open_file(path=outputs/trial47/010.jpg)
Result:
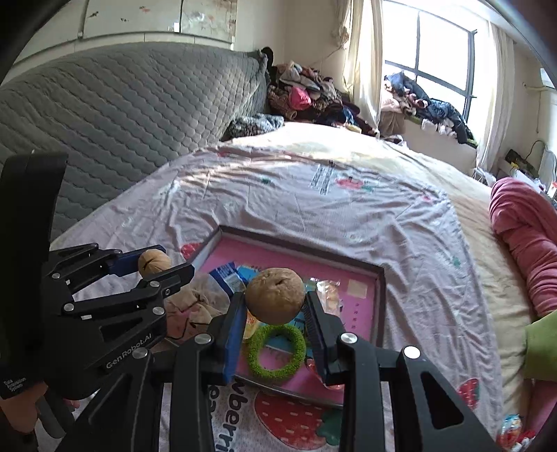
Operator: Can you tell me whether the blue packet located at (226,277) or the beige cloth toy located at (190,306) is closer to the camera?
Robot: The beige cloth toy.
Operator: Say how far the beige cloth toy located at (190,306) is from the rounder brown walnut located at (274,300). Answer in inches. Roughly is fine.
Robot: 7 inches.
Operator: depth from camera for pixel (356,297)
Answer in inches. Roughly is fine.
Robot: 12 inches.
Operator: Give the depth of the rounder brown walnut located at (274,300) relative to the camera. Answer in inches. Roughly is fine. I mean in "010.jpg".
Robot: 4 inches.
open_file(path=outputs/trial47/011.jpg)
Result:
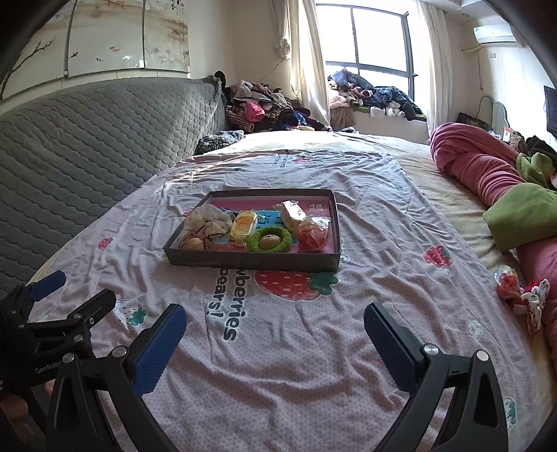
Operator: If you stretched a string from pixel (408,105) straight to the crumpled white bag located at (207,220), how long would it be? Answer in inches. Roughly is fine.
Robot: 117 inches.
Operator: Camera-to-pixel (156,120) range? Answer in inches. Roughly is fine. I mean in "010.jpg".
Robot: 25 inches.
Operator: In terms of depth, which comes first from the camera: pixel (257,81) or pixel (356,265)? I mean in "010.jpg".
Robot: Pixel (356,265).
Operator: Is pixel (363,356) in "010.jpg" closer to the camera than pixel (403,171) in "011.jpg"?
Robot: Yes.
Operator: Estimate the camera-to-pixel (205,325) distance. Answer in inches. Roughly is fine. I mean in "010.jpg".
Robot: 9 inches.
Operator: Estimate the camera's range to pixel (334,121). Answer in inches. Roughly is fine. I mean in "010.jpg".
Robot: 58 inches.
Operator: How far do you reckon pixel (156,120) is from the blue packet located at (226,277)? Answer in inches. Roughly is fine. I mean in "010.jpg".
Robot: 29 inches.
